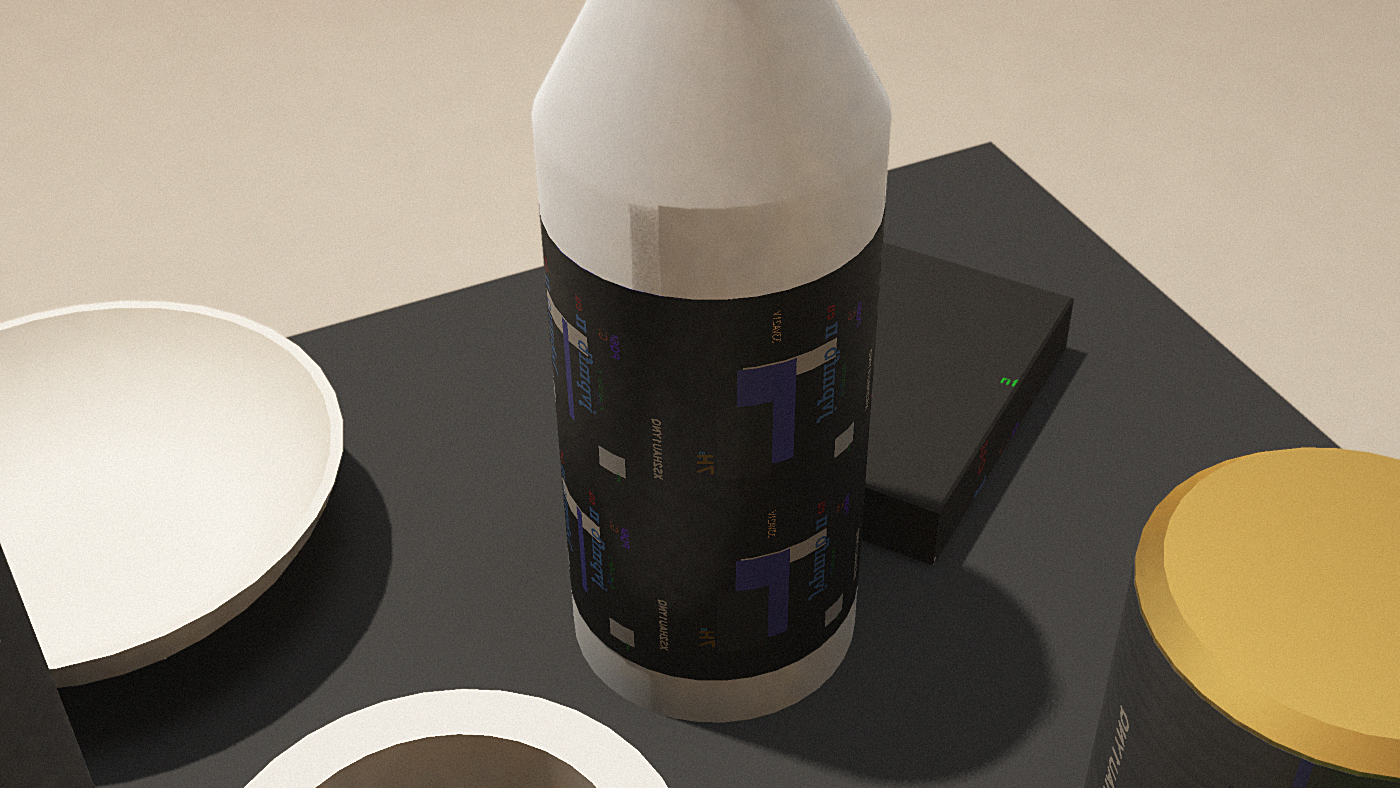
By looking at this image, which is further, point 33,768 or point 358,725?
point 358,725

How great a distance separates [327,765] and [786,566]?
0.349 ft

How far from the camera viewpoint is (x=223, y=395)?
1.527 feet

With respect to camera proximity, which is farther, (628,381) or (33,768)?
(628,381)

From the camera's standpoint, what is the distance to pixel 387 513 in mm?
454

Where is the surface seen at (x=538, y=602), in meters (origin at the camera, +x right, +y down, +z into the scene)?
(-0.041, 0.052, 0.429)

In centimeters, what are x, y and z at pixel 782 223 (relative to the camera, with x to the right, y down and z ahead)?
(1.5, -3.1, 31.2)

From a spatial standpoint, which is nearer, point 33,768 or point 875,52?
point 33,768

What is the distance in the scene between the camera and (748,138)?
30.4 centimetres

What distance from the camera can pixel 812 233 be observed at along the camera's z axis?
12.46 inches

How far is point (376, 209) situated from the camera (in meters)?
1.747

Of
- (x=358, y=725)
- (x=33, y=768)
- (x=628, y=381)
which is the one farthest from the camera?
(x=358, y=725)

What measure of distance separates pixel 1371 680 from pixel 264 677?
10.07 inches

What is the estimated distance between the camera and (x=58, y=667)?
36.9 cm

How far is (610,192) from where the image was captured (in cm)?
31.1

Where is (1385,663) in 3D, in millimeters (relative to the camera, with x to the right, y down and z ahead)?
(108, 42, 268)

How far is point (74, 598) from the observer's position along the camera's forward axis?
42.6cm

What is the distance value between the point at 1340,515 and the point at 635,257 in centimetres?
13.3

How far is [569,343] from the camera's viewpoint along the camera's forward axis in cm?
34.6

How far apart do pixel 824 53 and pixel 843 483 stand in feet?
0.330

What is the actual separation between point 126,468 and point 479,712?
0.488ft

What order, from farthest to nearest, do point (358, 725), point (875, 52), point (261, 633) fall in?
point (875, 52)
point (261, 633)
point (358, 725)

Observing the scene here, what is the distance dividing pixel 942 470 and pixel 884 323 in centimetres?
6.2
